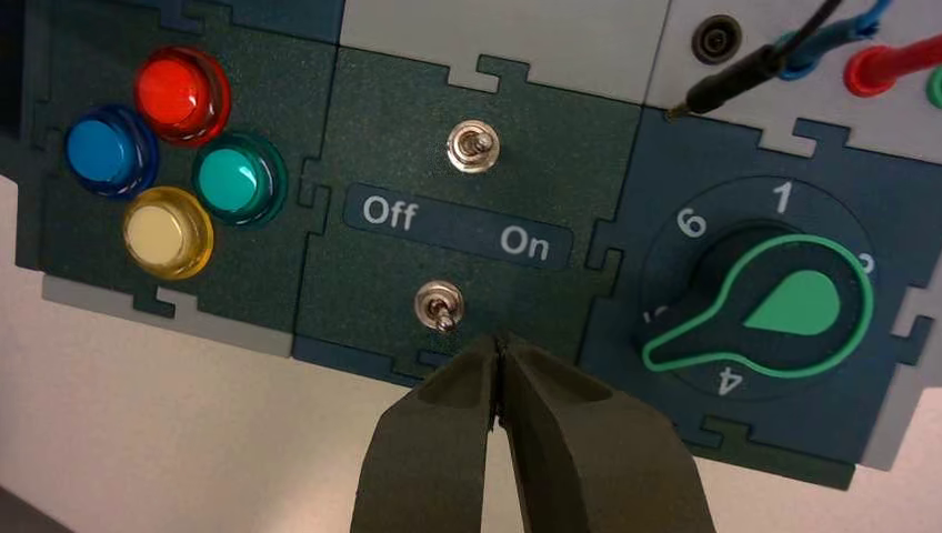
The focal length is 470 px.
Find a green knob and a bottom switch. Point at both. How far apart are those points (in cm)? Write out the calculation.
Green knob: pixel (779, 311), depth ≈ 13.2 cm
Bottom switch: pixel (439, 304), depth ≈ 16.3 cm
Gap across the image ≈ 9.7 cm
Depth gap = 16.3 - 13.2 = 3.1 cm
Straight-line distance = √(gap across the image² + depth gap²) = √(9.7² + 3.1²) = 10.2 cm
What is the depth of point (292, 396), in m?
0.25
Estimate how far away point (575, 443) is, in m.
0.07
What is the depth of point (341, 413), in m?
0.25
